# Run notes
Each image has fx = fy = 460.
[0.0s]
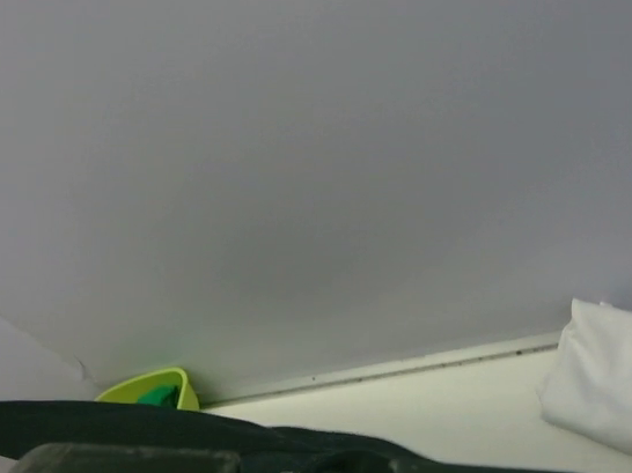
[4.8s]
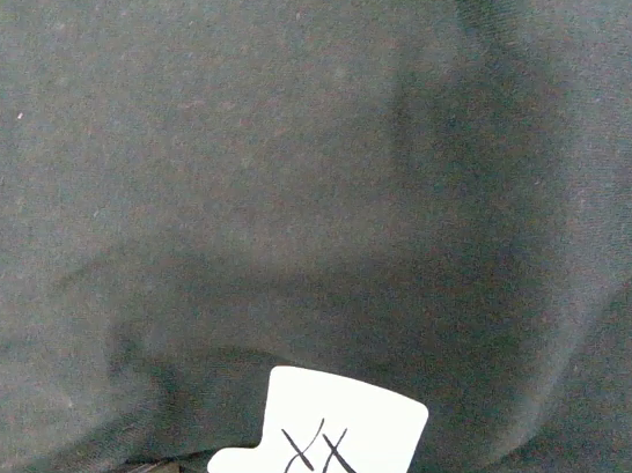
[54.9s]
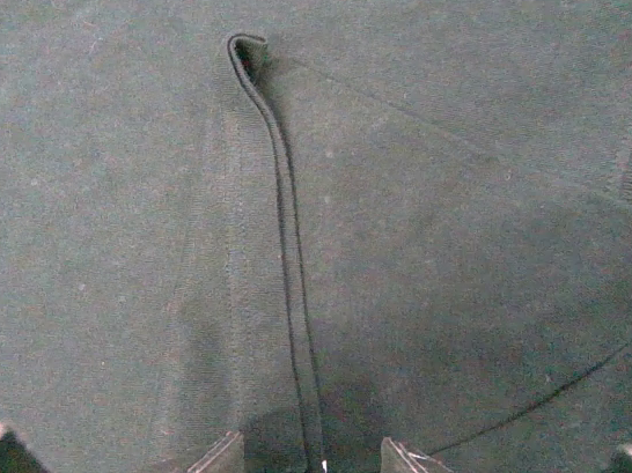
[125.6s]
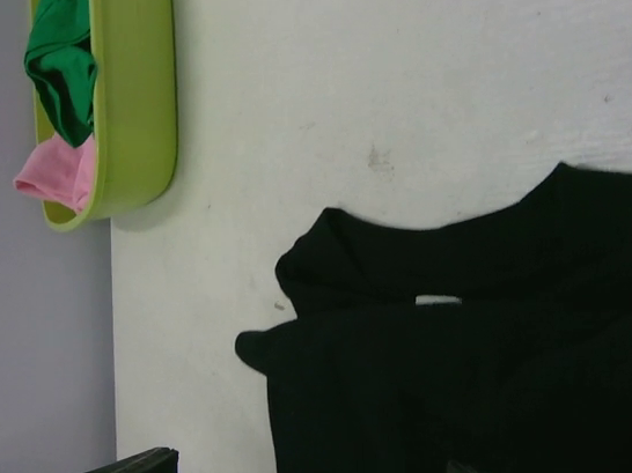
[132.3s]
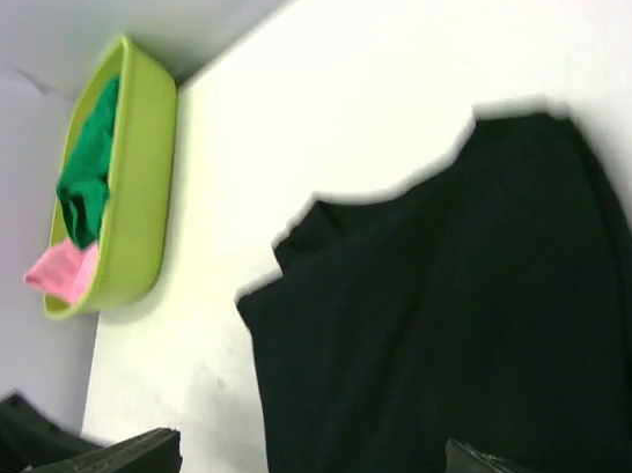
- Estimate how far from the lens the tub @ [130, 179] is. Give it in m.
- 0.50 meters
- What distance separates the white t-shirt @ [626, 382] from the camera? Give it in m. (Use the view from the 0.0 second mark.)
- 0.49 meters
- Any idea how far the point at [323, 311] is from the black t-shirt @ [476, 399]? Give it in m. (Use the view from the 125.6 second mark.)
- 0.10 meters
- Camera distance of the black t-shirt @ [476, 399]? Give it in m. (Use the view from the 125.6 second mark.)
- 0.17 meters
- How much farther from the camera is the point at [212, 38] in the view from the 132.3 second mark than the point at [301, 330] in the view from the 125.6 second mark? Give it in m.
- 0.29 meters
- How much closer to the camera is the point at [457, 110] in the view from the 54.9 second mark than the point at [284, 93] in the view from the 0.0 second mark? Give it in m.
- 0.30 meters
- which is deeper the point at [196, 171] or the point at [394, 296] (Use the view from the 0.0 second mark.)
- the point at [394, 296]
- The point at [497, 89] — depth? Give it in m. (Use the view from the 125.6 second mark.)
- 0.18 meters
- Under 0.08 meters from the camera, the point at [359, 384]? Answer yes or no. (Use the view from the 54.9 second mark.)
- no
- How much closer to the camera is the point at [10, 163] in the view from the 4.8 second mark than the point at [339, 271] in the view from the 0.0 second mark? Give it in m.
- 0.48 meters
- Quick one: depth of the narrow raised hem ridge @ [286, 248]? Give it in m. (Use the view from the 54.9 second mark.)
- 0.16 meters
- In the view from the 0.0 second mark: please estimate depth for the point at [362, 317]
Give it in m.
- 0.68 meters
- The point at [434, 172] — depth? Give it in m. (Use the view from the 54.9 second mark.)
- 0.15 meters
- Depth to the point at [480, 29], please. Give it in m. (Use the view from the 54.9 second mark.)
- 0.15 meters
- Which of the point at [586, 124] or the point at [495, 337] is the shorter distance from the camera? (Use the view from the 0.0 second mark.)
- the point at [586, 124]
